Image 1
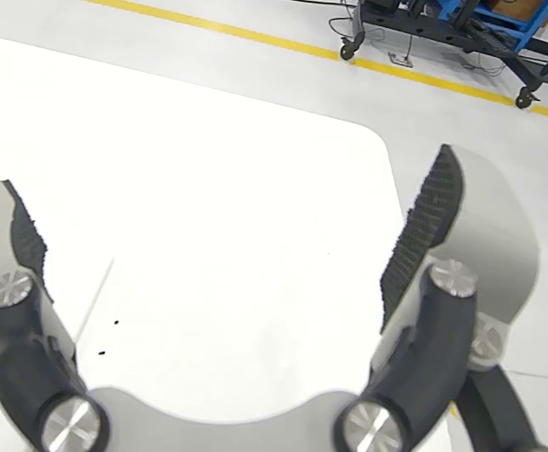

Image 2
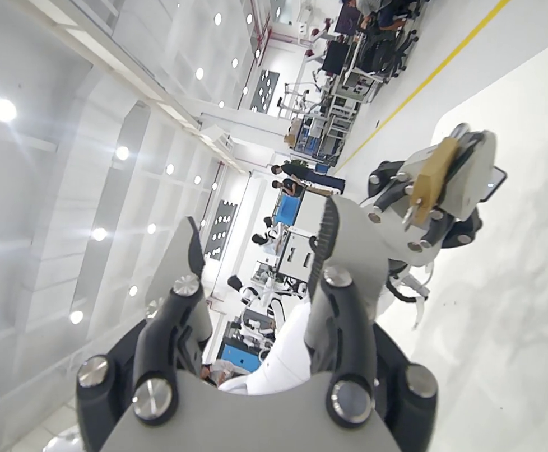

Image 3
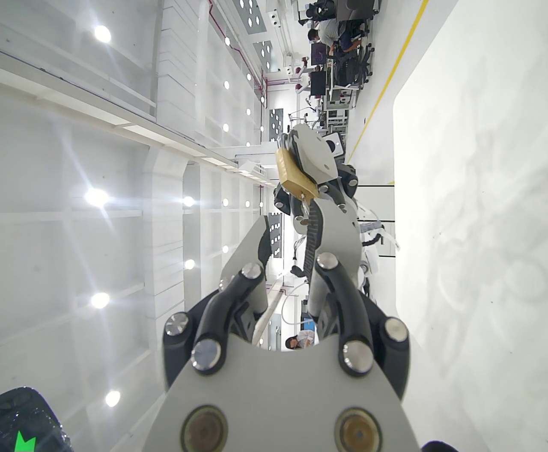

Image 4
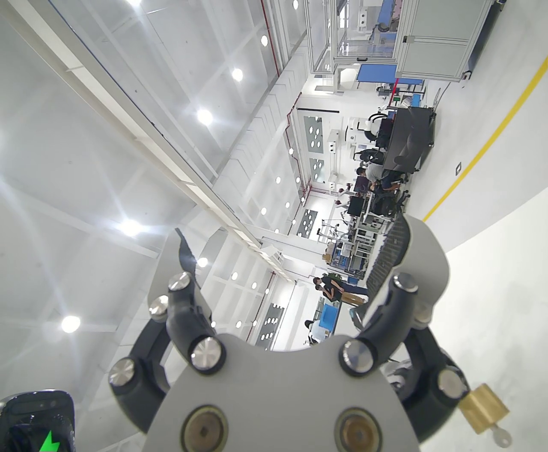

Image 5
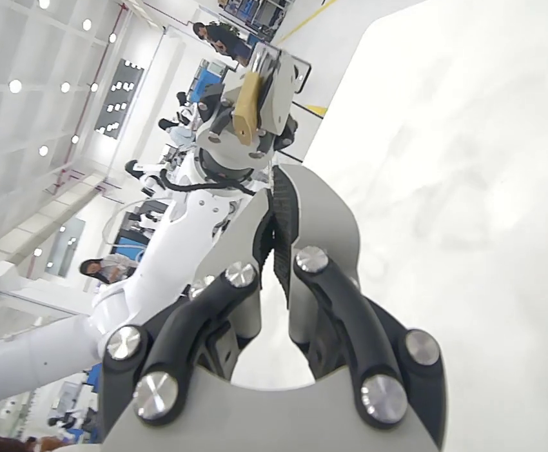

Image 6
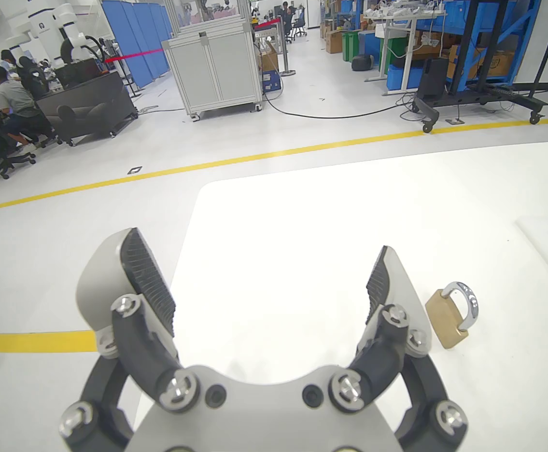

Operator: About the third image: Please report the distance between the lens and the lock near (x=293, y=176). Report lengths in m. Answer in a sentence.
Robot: The camera is 0.15 m from the lock near (x=293, y=176).
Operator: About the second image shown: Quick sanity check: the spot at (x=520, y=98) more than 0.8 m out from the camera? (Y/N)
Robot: N
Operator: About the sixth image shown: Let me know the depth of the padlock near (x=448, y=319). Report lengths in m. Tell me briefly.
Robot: Roughly 0.20 m.
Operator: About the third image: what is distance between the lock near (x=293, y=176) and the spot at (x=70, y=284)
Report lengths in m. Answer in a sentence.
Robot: My estimate is 4.79 m.
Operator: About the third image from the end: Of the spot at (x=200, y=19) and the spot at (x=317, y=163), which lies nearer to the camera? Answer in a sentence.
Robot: The spot at (x=200, y=19) is closer to the camera.
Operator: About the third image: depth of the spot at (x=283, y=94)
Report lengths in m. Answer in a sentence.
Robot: The depth is 6.84 m.
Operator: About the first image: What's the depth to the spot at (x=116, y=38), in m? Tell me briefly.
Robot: 1.60 m, roughly.
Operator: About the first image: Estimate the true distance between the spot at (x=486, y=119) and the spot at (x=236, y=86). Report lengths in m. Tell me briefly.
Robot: 1.14 m
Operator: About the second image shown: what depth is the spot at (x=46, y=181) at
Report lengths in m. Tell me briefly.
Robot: Roughly 3.43 m from the viewpoint.
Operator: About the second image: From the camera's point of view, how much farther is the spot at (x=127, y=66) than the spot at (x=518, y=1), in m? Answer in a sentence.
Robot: My estimate is 1.78 m.
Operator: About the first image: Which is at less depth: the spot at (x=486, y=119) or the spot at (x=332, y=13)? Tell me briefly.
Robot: Closer: the spot at (x=486, y=119)
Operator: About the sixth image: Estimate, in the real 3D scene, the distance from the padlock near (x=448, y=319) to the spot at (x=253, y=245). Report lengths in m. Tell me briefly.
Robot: Around 0.23 m.
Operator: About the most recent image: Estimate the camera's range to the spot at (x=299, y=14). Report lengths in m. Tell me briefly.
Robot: Roughly 6.05 m.
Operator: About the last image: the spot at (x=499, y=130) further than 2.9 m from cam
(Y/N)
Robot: N
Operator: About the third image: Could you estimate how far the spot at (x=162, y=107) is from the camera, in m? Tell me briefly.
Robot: 4.34 m.
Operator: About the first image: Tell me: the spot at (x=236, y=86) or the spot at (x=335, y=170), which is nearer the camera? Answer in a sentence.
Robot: The spot at (x=335, y=170) is closer.
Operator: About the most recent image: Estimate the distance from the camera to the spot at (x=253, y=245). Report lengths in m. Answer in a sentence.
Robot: I'd say 0.33 m.
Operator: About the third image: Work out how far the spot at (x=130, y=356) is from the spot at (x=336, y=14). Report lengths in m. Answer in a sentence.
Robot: I'd say 7.09 m.
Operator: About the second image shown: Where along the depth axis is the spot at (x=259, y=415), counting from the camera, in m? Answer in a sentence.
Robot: The spot at (x=259, y=415) sits about 0.06 m away.
